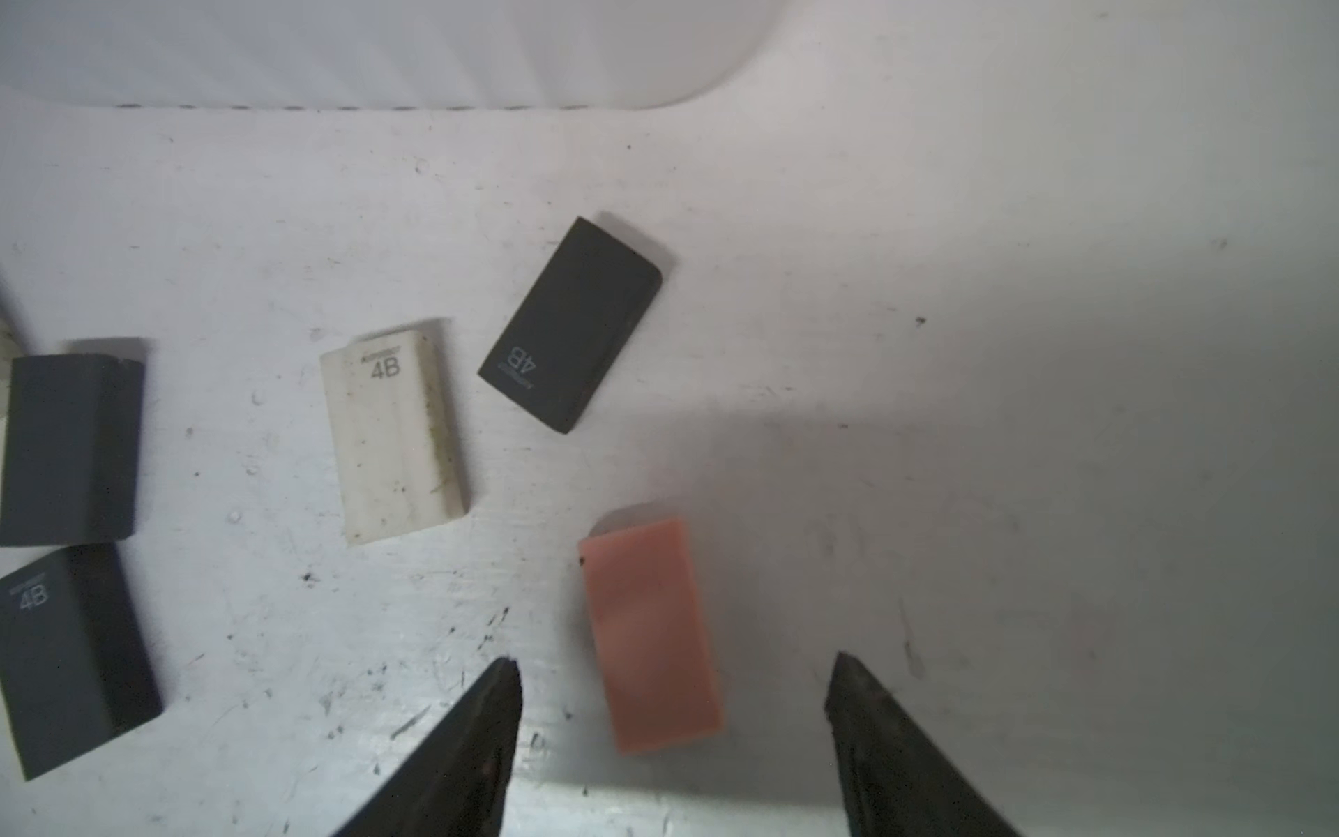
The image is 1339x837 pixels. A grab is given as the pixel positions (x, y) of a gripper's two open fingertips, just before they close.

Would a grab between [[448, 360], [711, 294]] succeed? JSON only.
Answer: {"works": false, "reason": "slips"}

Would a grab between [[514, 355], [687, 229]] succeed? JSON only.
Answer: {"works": false, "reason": "finger_hits_object"}

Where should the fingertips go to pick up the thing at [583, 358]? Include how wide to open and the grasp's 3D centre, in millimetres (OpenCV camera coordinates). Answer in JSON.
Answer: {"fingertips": [[502, 278], [653, 384]], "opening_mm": 48, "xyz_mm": [-24, -20, 121]}

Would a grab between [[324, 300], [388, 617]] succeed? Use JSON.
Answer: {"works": true}

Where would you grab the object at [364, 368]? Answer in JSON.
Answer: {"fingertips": [[362, 276], [449, 611]]}

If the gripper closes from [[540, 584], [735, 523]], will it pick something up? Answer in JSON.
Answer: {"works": true}

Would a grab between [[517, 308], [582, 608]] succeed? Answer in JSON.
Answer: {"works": false, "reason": "finger_hits_object"}

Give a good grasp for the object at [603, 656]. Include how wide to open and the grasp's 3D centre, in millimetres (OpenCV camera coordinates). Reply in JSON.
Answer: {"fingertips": [[555, 649], [749, 600]], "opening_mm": 48, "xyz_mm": [-4, 47, 113]}

